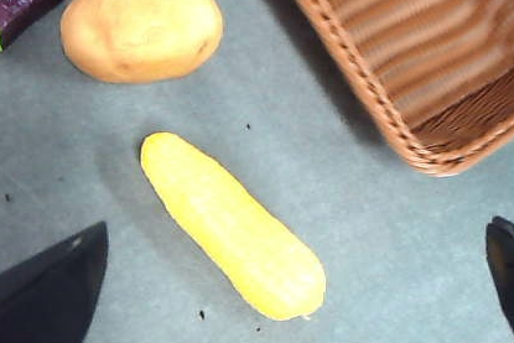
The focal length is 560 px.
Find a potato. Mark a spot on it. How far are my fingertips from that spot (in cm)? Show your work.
Where the fingertips would meet: at (299, 238), depth ≈ 13.3 cm
Potato: at (136, 30), depth ≈ 31.8 cm
Ahead = object depth - fingertip depth = 31.8 - 13.3 = 18.5 cm
Right of the fingertips ≈ -9.2 cm
Down from the fingertips ≈ -8.0 cm
Distance = sqrt(ahead^2 + right^2 + down^2) = sqrt(18.5^2 + (-9.2)^2 + (-8.0)^2) = 22.2 cm
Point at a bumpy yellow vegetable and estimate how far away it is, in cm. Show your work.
Location: (269, 265)
Opposite edges: (142, 147), (315, 310)
Apparent size = sqrt((315 - 142)^2 + (310 - 147)^2) = 238 px
True size ≈ 13.4 cm
Depth = focal length * true size / apparent size = 560 * 13.4 / 238 = 31.5 cm
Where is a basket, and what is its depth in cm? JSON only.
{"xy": [458, 37], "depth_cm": 46.0}
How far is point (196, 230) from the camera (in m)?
0.31
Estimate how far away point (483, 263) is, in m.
0.40
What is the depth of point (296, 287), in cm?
30.3
